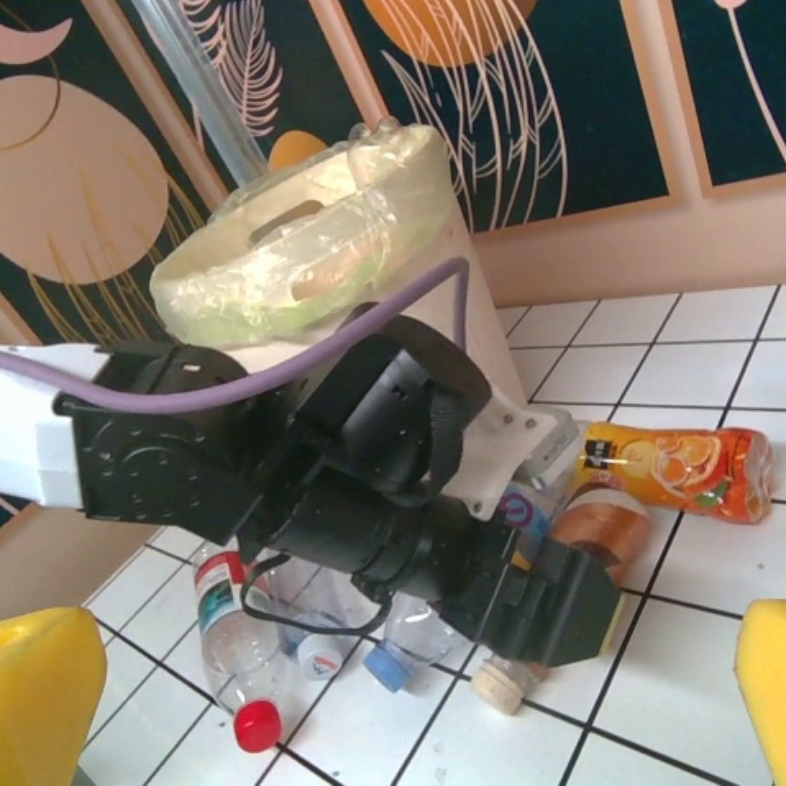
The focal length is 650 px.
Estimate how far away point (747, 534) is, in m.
0.444
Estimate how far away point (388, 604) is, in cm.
33.3
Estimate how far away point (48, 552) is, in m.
0.794
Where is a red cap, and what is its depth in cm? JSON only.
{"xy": [260, 727], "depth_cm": 44.3}
